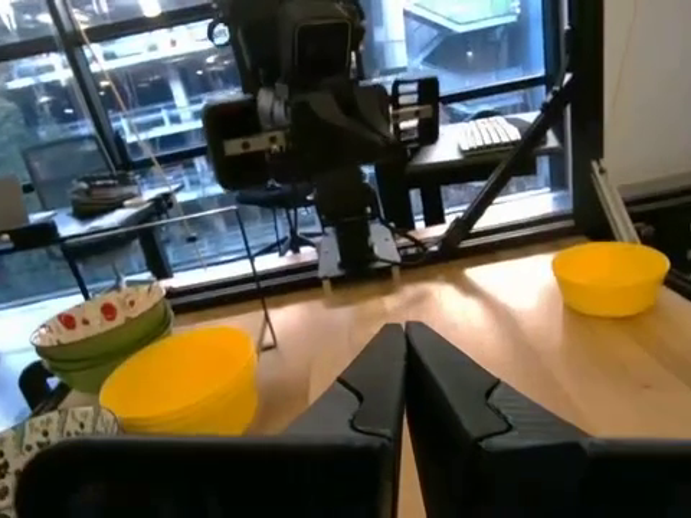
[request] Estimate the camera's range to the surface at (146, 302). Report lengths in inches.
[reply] 19.1 inches
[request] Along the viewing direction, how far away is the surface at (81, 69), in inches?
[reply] 115.2 inches
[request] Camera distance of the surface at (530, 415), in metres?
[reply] 0.062 metres
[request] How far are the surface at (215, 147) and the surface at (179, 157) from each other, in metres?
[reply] 3.047 metres
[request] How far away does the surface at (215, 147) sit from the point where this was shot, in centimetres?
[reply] 32.8 centimetres
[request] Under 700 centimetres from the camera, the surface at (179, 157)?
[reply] yes
